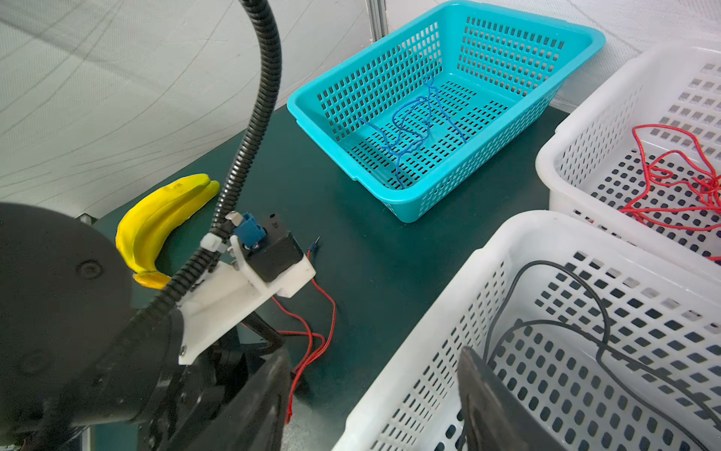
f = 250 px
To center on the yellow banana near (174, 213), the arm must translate left.
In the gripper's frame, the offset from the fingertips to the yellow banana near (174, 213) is 0.308 m to the left, 0.086 m down and 0.298 m forward.
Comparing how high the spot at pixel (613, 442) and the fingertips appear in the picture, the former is lower.
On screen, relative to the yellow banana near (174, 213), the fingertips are lower.
